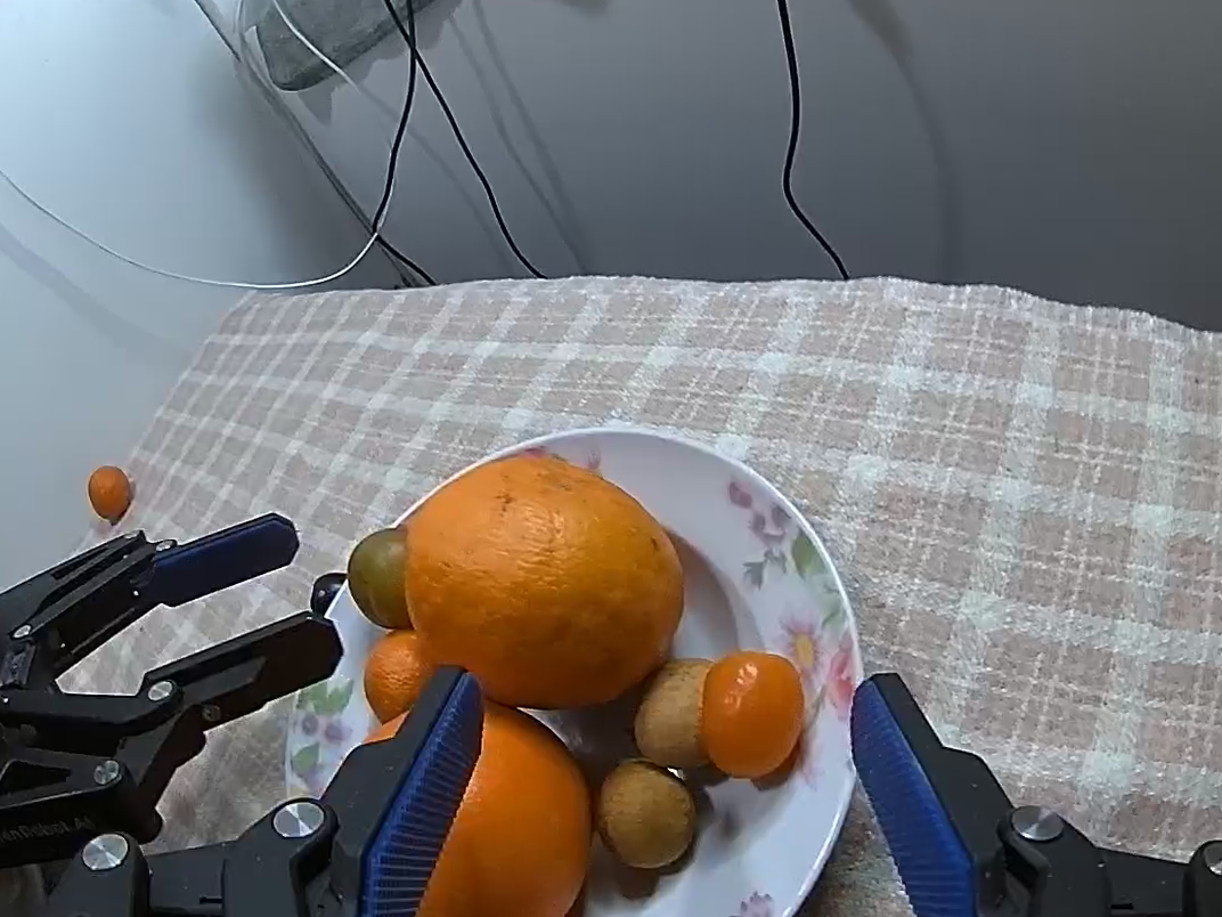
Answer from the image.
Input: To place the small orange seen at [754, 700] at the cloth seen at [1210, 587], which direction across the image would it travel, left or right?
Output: right
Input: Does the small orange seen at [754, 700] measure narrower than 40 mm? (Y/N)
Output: Y
